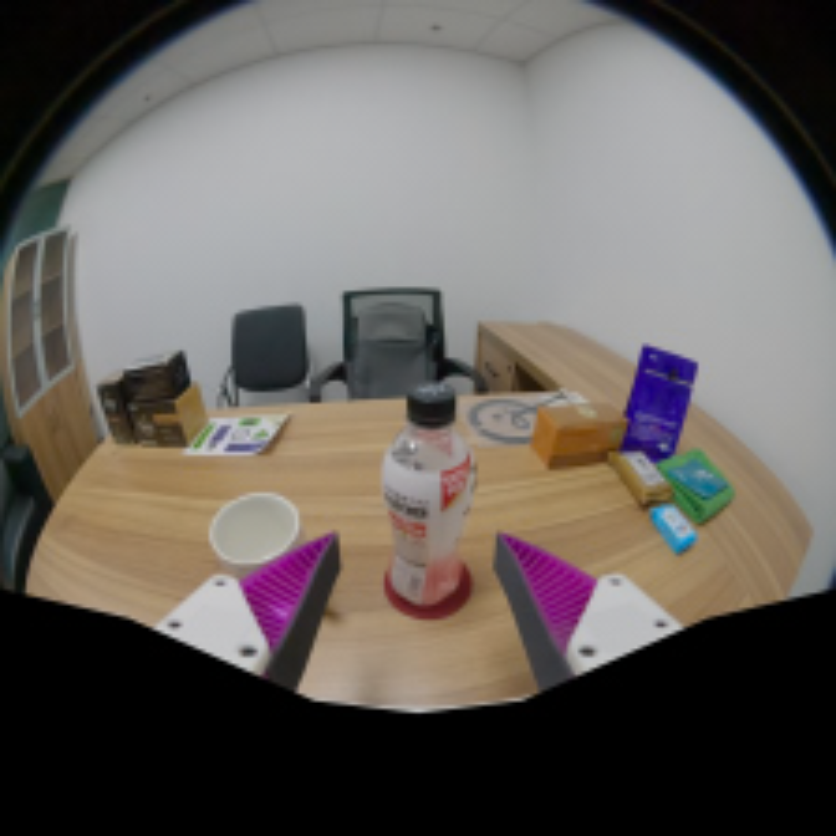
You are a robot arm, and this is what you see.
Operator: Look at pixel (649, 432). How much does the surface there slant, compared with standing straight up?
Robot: 16 degrees
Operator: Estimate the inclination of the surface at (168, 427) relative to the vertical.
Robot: 1 degree
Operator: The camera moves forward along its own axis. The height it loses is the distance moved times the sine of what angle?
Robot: 28 degrees
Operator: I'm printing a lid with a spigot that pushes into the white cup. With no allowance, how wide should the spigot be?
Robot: 3.2 in
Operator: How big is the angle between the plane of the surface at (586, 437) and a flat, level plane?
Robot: 87 degrees
